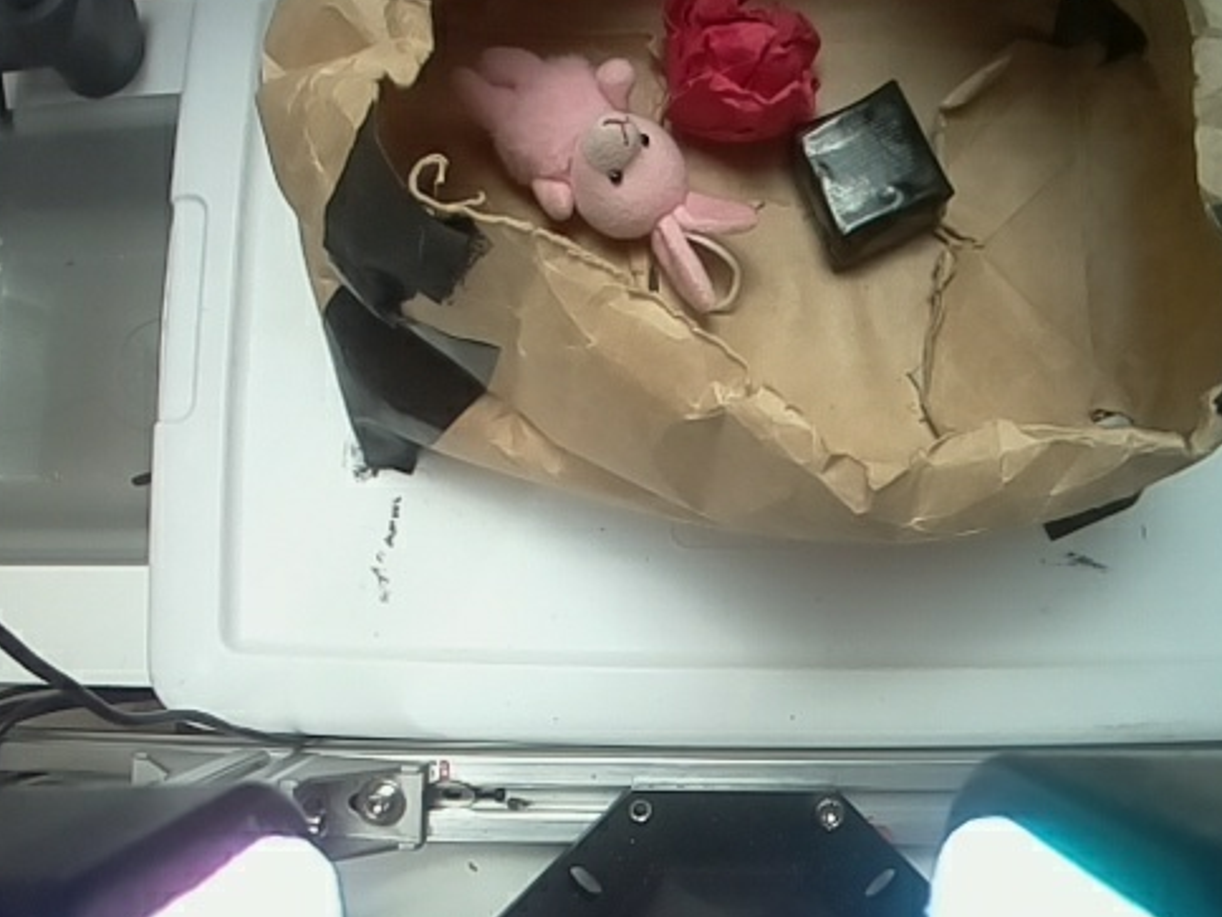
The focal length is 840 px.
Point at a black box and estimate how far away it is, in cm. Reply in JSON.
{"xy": [874, 170], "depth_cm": 27.0}
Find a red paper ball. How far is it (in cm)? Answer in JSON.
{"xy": [743, 54], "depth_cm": 25.5}
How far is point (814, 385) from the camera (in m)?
0.292
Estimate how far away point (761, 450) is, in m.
0.162
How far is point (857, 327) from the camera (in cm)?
29.3
